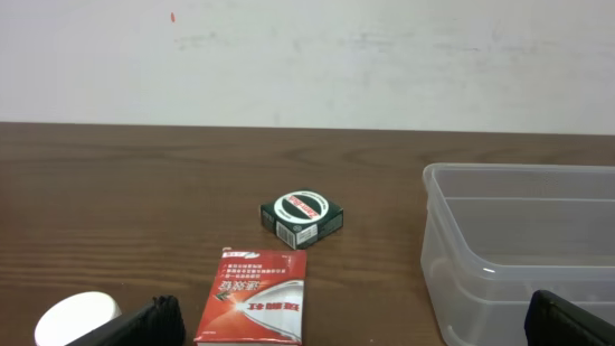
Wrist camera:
Question: Find: distance between gripper tips and the dark green Zam-Buk box located at (302, 216). (in centimetres) Just the number.
Answer: 27.1

Question: Before approaching the red box located at (249, 326), how far must I move horizontally and vertically to be lined up, in centimetres?
Answer: 6.6 left, then 12.5 down

Question: Determine which is closer to the fingertips between the white round cap and the container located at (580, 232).
Answer: white round cap

Question: Is the gripper going to be short of the red box located at (249, 326) even after moving 17 cm in the direction it points? (yes/no)
Answer: No

